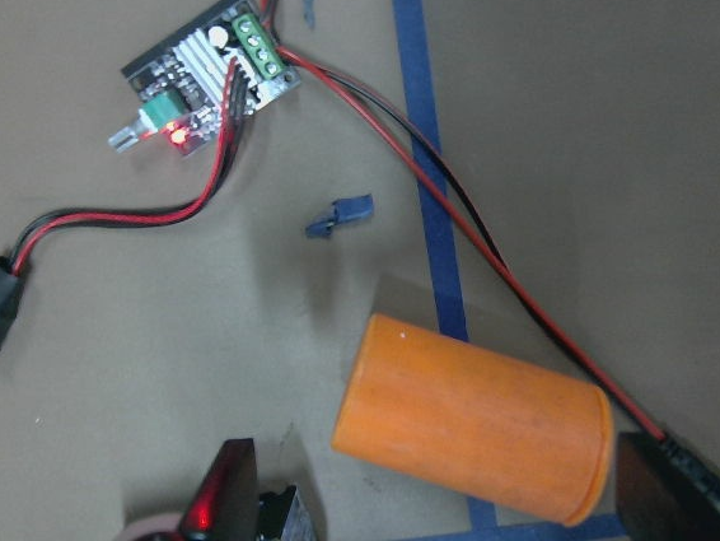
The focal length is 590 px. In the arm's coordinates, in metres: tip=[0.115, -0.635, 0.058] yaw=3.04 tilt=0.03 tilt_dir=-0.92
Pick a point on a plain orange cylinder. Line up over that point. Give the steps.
Plain orange cylinder: pixel (471, 419)
Where the gripper would land: (428, 421)
Error right in the picture ≈ 0.013 m
Error up in the picture ≈ 0.000 m
Picture right, in the arm's axes = (cos(yaw), sin(yaw)) = (cos(3.04), sin(3.04)) = (-0.995, 0.101)
Picture up, in the arm's axes = (-sin(yaw), cos(yaw)) = (-0.101, -0.995)
Move = error right × picture right + error up × picture up = 0.013 × (-0.995, 0.101) + 0.000 × (-0.101, -0.995) = (-0.013, 0.001) m
Goal = tip + move = (0.115, -0.635) + (-0.013, 0.001) = (0.102, -0.634) m
Length of the move = √((-0.013)² + 0.001²) = 0.013 m
Lined up already (within 0.02 m)? 0.013 < 0.02, so yes
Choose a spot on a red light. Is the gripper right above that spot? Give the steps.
Red light: pixel (180, 134)
Where the gripper would land: (428, 421)
Error right in the picture ≈ -0.084 m
Error up in the picture ≈ 0.091 m
Picture right, in the arm's axes = (cos(yaw), sin(yaw)) = (cos(3.04), sin(3.04)) = (-0.995, 0.101)
Picture up, in the arm's axes = (-sin(yaw), cos(yaw)) = (-0.101, -0.995)
Move = error right × picture right + error up × picture up = -0.084 × (-0.995, 0.101) + 0.091 × (-0.101, -0.995) = (0.074, -0.099) m
Goal = tip + move = (0.115, -0.635) + (0.074, -0.099) = (0.189, -0.734) m
Length of the move = √(0.074² + (-0.099)²) = 0.124 m
Lined up (within 0.02 m)? 0.124 ≥ 0.02, so no
